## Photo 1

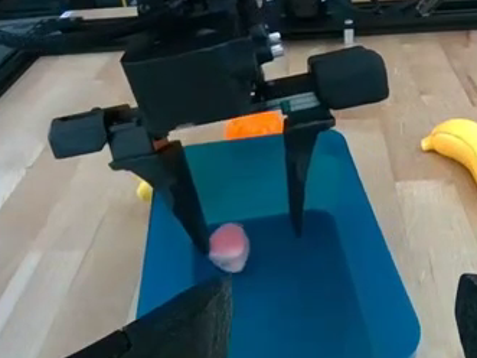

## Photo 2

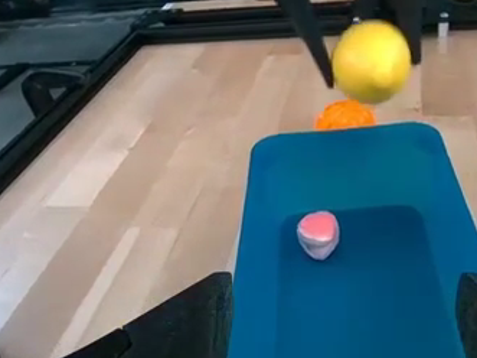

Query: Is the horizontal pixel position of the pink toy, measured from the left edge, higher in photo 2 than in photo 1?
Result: yes
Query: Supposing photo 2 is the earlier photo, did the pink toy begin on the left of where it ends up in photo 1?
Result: no
